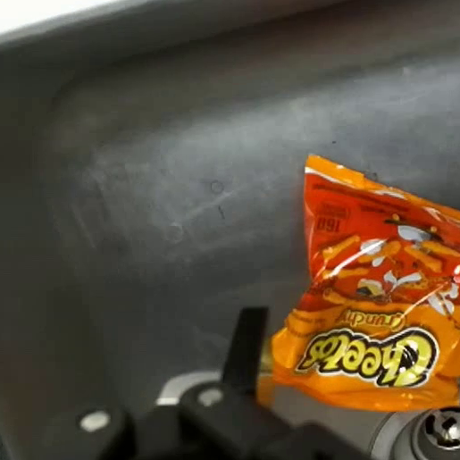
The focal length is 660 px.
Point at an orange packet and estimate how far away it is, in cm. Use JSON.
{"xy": [375, 340], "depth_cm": 33.6}
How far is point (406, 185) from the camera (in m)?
0.343
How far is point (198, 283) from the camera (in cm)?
35.6
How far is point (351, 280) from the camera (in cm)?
33.5
